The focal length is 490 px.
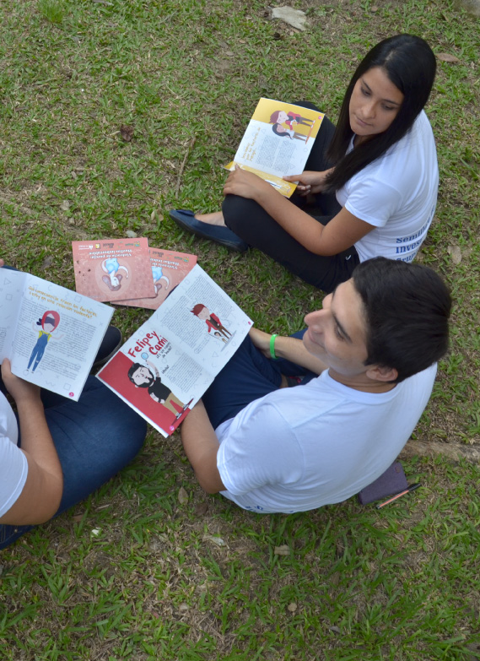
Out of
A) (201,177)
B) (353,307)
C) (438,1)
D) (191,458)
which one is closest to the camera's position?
(353,307)

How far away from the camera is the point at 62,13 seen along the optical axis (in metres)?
3.32

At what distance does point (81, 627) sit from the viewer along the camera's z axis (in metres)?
2.05

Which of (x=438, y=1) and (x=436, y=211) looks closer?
(x=436, y=211)

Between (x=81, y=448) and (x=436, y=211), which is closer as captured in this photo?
(x=81, y=448)

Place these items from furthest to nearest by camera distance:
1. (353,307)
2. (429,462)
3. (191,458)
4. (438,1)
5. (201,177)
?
(438,1), (201,177), (429,462), (191,458), (353,307)

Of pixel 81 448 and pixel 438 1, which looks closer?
pixel 81 448

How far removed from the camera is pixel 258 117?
9.66 feet

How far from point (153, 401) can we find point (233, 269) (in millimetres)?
983

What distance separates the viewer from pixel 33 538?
2.19 metres

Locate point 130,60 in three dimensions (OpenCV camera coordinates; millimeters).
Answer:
(-736, -1811, 3256)

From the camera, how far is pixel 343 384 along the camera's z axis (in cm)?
151

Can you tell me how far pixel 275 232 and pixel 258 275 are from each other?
35 centimetres

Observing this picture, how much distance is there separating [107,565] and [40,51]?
10.4ft

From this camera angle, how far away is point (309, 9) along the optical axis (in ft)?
11.8

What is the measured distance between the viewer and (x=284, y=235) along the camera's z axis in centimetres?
257

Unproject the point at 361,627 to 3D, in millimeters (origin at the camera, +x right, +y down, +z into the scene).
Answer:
(537, 1312, 2145)

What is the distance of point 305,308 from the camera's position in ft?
9.20

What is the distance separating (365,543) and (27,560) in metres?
1.55

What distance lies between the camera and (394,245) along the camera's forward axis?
2.36 m

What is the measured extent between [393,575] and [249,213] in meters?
1.90

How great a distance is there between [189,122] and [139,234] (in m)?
0.88

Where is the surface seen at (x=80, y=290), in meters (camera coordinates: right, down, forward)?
(-0.87, -0.22, 2.65)
